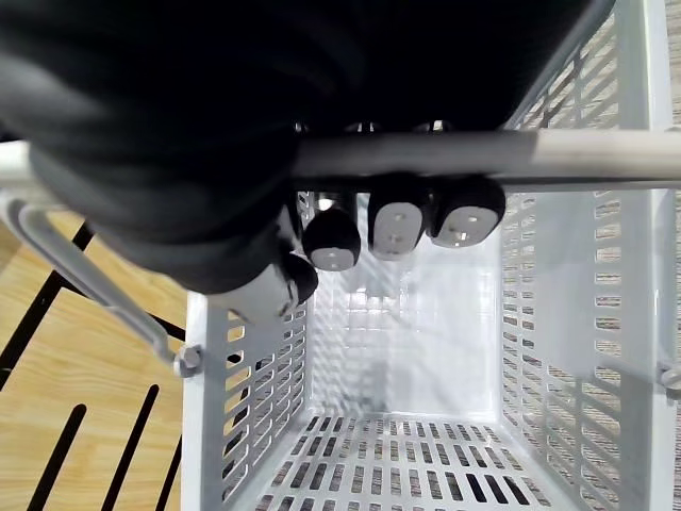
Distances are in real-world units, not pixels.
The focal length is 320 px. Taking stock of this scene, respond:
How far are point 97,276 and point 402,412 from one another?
0.320 meters

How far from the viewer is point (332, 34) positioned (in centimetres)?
5.1

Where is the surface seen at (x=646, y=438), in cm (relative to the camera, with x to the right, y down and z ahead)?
(16.0, 8.7, 16.1)

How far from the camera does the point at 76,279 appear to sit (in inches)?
4.42

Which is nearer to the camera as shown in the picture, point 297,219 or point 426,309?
point 297,219

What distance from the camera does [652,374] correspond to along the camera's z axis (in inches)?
6.17

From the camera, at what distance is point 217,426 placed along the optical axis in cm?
19.6

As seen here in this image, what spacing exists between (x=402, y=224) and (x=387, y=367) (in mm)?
301

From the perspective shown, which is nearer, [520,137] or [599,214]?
[520,137]

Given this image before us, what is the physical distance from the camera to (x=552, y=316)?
0.800 ft

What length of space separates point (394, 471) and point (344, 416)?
0.304 feet

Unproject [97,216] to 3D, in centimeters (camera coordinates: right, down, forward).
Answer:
(-4.0, -0.9, 5.4)

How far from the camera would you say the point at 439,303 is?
0.348 m

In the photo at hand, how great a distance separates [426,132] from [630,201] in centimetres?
15.5

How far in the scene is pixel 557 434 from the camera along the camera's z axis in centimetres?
23.7

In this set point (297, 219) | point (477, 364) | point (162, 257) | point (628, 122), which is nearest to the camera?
point (162, 257)

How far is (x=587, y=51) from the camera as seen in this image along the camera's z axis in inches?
7.31

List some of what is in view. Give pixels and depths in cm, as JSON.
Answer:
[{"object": "handle", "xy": [511, 154], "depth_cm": 7.2}]
